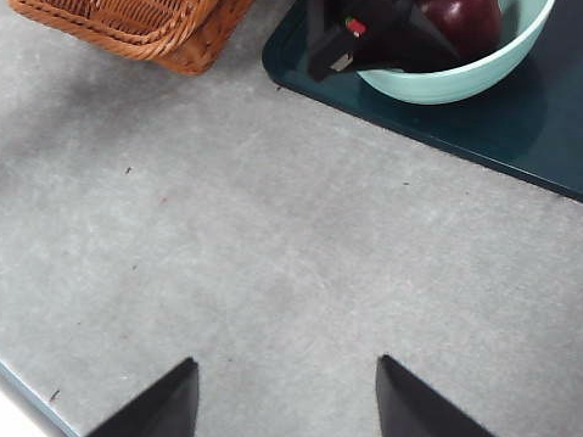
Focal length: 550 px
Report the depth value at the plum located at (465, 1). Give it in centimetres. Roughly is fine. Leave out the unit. 29
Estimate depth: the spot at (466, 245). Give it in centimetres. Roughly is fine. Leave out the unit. 30
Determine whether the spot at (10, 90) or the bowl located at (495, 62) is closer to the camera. bowl located at (495, 62)
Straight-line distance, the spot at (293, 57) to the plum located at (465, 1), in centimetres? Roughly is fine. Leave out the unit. 13
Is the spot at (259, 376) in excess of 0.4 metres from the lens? No.
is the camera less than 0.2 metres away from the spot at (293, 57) No.
